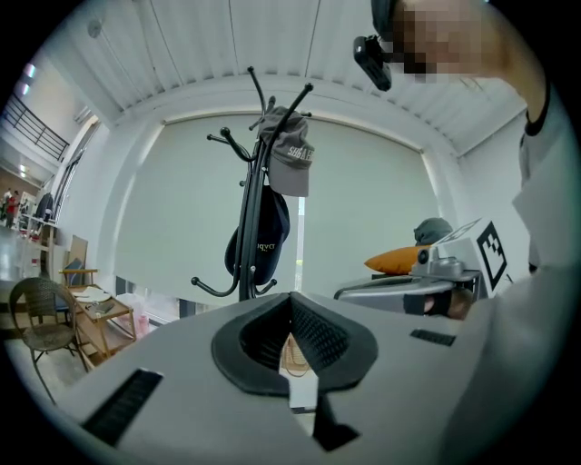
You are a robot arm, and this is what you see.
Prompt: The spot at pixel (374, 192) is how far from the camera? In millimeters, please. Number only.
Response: 1112

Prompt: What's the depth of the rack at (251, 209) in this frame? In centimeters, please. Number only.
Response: 31.0

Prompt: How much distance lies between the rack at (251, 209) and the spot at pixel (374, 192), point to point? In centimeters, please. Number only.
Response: 121.3

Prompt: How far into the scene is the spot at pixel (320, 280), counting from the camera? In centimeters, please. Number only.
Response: 89.4

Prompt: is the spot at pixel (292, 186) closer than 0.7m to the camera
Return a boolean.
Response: True

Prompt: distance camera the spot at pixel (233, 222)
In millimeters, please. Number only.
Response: 926

